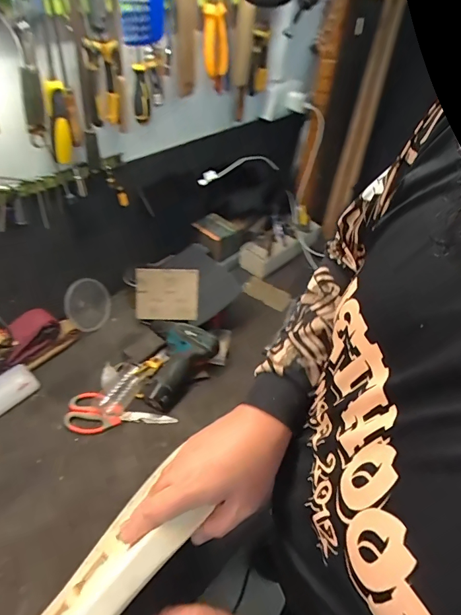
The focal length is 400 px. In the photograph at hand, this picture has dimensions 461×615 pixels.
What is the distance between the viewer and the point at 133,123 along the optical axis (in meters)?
0.73

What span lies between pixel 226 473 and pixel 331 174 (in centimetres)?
97.1

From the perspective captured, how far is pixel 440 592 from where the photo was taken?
0.640 ft

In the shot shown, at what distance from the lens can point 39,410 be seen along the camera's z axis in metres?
0.76

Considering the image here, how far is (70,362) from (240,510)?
574mm

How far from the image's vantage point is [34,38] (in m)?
0.55

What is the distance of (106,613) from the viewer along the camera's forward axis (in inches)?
13.76

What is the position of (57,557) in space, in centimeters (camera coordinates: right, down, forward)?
(-26.2, 37.9, 59.8)

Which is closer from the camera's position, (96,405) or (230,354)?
(96,405)

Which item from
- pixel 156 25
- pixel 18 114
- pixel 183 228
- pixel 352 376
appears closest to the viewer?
pixel 352 376

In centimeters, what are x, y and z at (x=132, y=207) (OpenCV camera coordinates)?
(-21.3, -21.6, 86.5)

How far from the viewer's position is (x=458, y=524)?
19.4 centimetres

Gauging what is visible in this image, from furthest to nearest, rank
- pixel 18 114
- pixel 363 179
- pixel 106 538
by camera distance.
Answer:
1. pixel 363 179
2. pixel 18 114
3. pixel 106 538

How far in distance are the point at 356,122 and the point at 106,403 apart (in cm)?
91.0

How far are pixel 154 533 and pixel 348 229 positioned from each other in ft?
1.26

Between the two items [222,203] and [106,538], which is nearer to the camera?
[106,538]

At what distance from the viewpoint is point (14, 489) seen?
64.7 cm

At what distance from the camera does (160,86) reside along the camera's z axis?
2.322ft

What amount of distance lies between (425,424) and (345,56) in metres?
1.06

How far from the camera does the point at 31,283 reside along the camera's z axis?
78.8cm

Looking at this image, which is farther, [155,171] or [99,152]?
[155,171]

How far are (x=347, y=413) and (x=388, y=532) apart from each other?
0.332 ft

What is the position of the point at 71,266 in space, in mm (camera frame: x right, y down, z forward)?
(-338, -87, 842)
